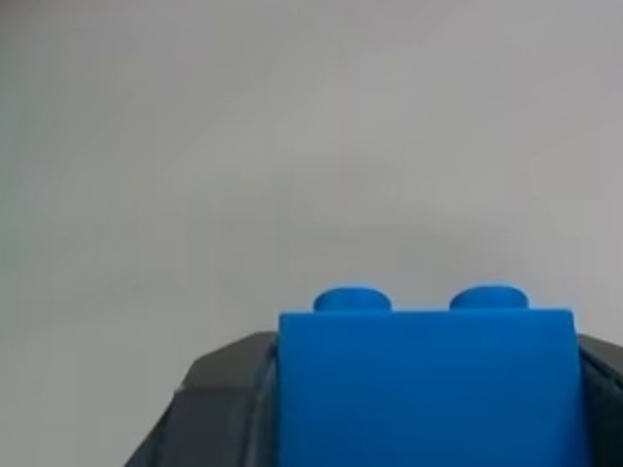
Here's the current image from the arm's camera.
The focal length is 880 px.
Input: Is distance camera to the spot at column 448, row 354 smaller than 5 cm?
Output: no
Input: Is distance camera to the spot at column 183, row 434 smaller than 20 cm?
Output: yes
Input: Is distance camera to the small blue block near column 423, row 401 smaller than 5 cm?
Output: no
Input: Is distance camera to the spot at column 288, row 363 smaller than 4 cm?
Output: no
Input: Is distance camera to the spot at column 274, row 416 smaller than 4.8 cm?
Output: no
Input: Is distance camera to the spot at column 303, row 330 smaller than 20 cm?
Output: yes
